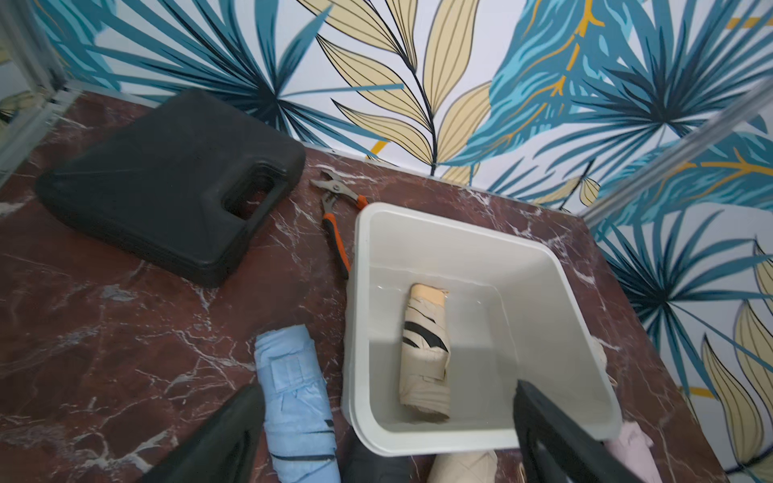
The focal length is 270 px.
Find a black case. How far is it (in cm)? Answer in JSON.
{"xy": [154, 192], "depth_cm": 29.8}
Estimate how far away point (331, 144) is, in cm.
55.8
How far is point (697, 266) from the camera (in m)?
0.602
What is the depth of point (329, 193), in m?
0.467
